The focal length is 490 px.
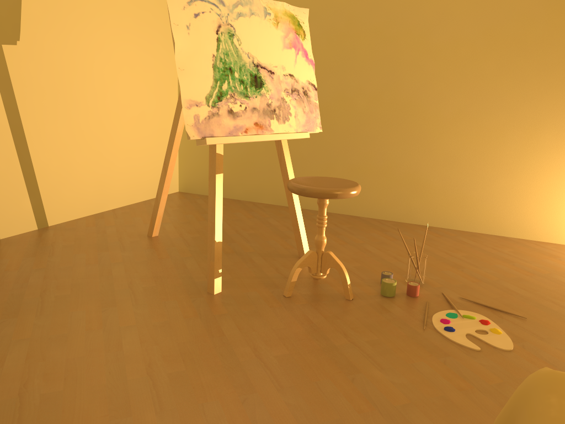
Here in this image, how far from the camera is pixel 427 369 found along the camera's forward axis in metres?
1.77

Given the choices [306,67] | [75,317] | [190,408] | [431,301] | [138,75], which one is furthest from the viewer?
[138,75]

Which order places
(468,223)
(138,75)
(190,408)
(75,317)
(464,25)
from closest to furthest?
(190,408)
(75,317)
(464,25)
(468,223)
(138,75)

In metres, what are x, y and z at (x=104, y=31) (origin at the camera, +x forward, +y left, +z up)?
(3.59, 1.31, 1.33)

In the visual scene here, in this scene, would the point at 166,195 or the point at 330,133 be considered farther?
the point at 330,133

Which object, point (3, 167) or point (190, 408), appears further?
point (3, 167)

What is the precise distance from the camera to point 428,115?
12.0 ft

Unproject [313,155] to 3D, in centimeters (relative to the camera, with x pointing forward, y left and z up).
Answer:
(409, -26, 47)

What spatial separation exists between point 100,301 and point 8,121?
1.49m

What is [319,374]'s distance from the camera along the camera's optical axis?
171cm

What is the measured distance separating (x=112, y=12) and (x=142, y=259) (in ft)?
6.58

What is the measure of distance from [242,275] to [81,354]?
3.29ft

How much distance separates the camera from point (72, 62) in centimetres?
336

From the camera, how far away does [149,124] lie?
165 inches

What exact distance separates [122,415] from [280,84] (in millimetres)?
1828

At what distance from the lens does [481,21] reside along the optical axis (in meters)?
3.39

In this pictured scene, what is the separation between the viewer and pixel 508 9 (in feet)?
10.9

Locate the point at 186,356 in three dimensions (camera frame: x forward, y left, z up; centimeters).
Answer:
(178, 35, -53)

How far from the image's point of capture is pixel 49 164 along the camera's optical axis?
330 cm

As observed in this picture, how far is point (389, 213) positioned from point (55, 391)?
2902 millimetres

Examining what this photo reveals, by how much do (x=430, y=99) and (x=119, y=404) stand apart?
302cm

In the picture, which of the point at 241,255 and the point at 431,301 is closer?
the point at 431,301

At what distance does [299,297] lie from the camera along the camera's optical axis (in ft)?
7.72
